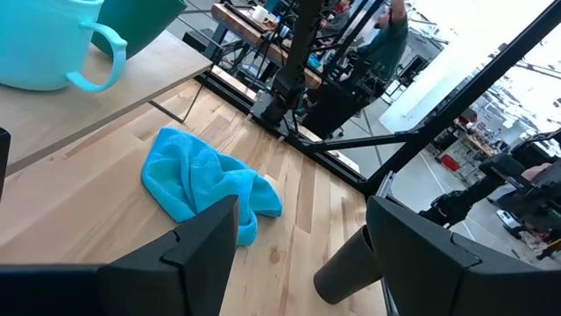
Question: fingertips—the handle located at 117,43 distance, in centimeters? Leave out the unit.
Answer: 21

Question: Give me the side offset to the light turquoise mug located at 47,27, measured from the fingertips. Give it in centimeters. Leave out the unit. Use signs: + is right.
Answer: -18

Question: How far forward is the teal cloth located at 191,175, measured from the fingertips along where the gripper points, in centimeters? Leave out the unit.
Answer: 32

Question: Along the approach vector, what's the offset from the TCP to the light turquoise mug located at 47,27, in centimeters? Leave out the unit.
Answer: 13

Question: Where does the light turquoise mug located at 47,27 lie vertically with respect to the gripper's line of approach, according to the wrist camera, in centimeters? Leave out the unit. Use signs: + is up.
Answer: +8

Question: Is the teal cloth located at 191,175 to your left, gripper-wise? (yes/no)
Answer: Yes

